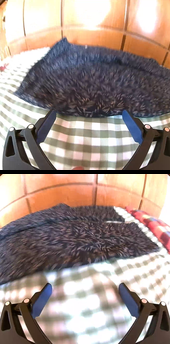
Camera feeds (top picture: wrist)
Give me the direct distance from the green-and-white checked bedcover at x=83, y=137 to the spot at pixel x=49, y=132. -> About 2.5 inches
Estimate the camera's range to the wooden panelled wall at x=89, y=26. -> About 15.6 inches
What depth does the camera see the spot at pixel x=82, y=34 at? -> About 17.4 inches
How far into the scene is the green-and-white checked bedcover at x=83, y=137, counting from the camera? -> About 4.8 inches
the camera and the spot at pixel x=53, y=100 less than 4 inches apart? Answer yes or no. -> No
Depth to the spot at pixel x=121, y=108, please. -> About 6.1 inches
